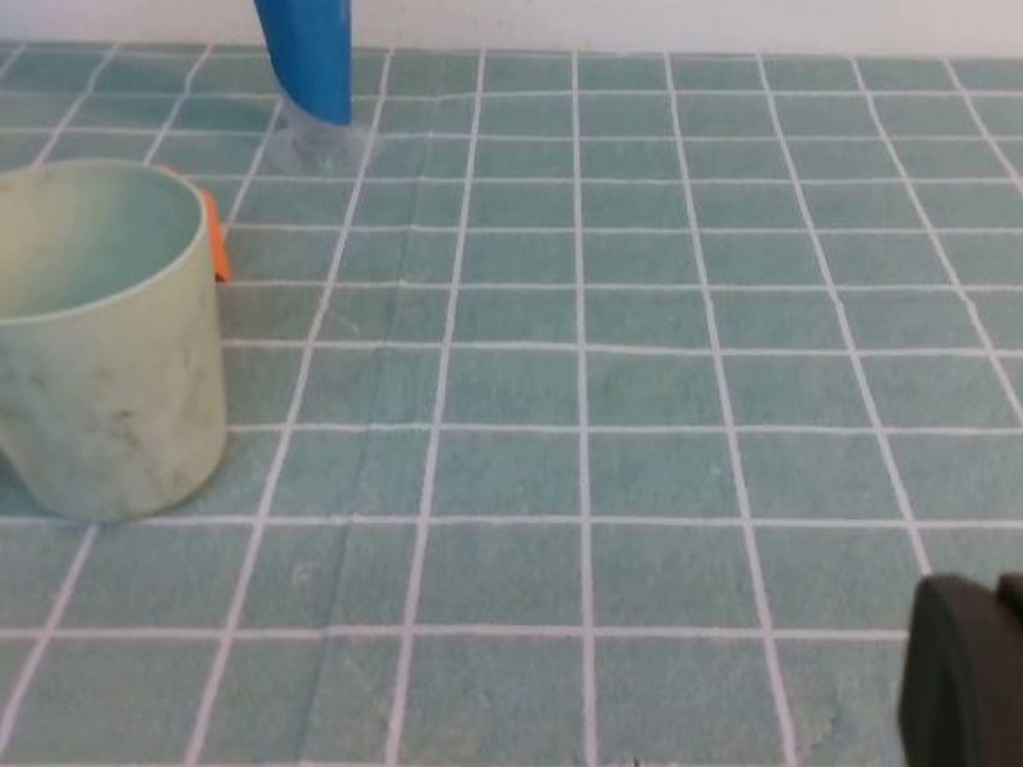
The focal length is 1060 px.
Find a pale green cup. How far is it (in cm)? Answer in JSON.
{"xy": [106, 334], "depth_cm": 26.5}
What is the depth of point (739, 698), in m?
0.276
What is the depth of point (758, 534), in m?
0.319
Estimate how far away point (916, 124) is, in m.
0.517
